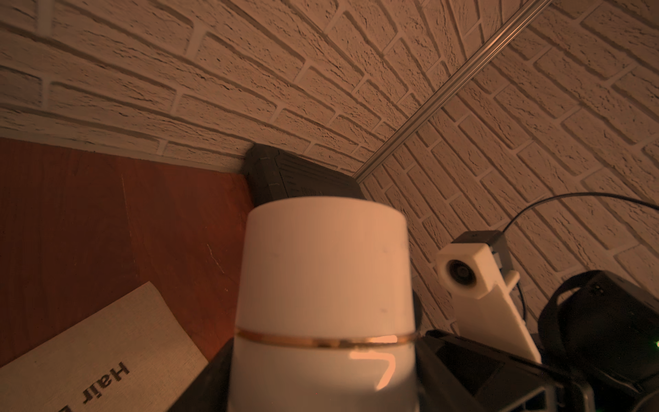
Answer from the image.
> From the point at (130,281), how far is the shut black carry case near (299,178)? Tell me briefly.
Straight line: 33.9 cm.
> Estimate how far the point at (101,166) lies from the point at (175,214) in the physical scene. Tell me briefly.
The distance is about 11.5 cm.
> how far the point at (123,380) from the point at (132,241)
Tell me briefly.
About 15.1 cm, straight-line.
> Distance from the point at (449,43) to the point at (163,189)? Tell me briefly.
Close to 67.8 cm.
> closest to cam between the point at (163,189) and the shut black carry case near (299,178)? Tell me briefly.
The point at (163,189) is closer.
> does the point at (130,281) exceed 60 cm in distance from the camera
no
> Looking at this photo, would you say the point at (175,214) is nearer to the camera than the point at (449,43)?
yes
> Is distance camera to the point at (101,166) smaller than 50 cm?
yes
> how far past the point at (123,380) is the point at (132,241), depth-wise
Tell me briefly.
The point at (132,241) is farther by 7.4 cm.
